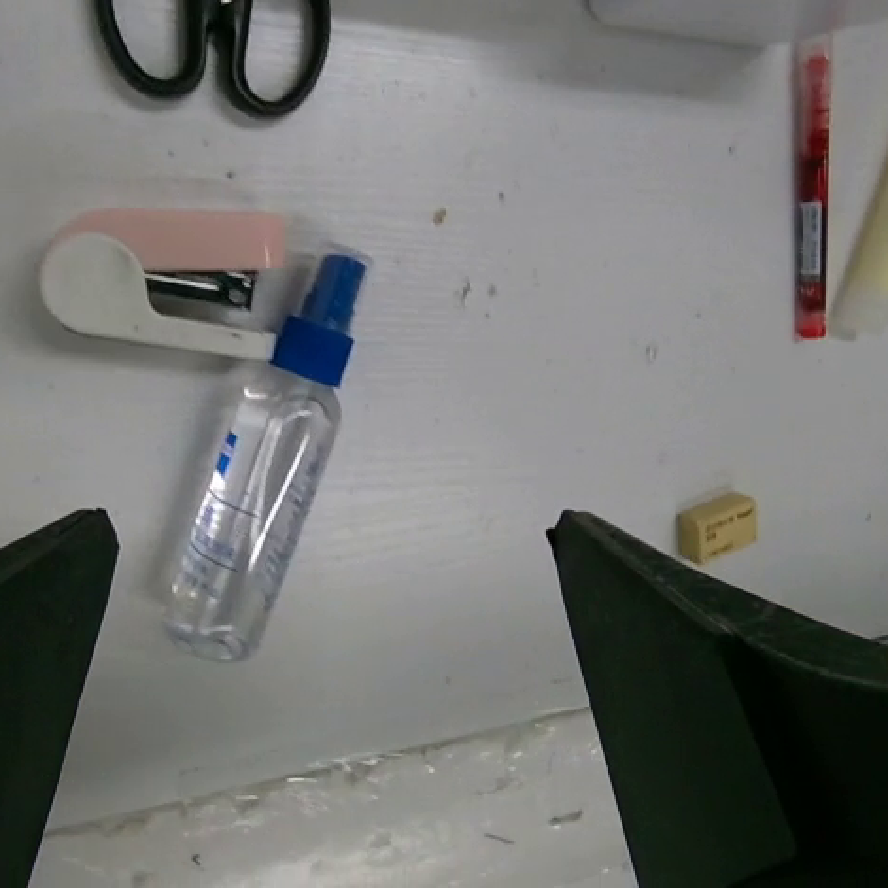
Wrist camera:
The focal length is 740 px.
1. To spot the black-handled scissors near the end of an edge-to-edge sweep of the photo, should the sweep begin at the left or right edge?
right
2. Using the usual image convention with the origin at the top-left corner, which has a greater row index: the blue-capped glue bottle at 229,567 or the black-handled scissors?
the blue-capped glue bottle
